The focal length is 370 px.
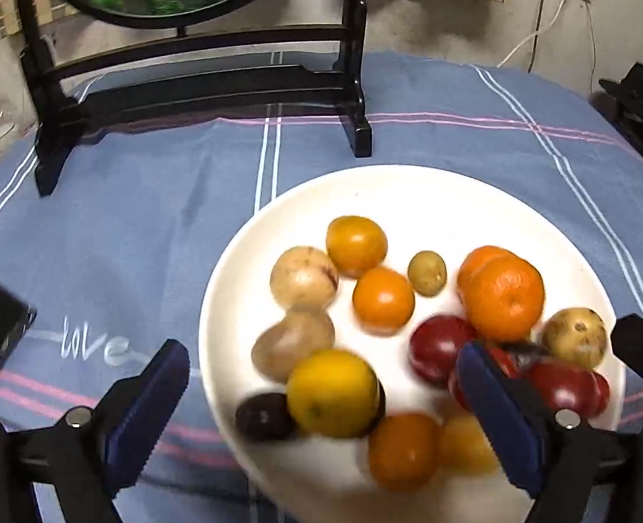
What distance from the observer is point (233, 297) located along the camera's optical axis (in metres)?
0.202

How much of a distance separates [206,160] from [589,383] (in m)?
0.334

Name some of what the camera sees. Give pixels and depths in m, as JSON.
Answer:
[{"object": "plate", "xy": [440, 198], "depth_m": 0.263}]

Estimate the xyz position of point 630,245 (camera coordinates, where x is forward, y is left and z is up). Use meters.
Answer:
(0.253, -0.293, 0.010)

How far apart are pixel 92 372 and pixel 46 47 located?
0.348 meters

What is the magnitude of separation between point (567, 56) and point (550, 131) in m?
0.863

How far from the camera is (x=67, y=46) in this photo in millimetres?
762

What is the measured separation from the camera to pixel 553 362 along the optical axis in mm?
137

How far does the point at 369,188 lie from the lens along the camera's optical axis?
0.859 feet

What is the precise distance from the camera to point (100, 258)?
0.781 ft

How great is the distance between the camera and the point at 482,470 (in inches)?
5.50

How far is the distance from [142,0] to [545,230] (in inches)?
15.86

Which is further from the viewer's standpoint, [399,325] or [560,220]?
[560,220]

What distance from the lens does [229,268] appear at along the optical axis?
206 millimetres

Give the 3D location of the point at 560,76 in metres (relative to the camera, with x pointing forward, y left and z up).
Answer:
(0.897, -0.792, 0.596)

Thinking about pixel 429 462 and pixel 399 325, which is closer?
pixel 429 462

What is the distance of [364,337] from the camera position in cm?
21.0

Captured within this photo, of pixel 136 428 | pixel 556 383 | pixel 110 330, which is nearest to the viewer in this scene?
pixel 136 428
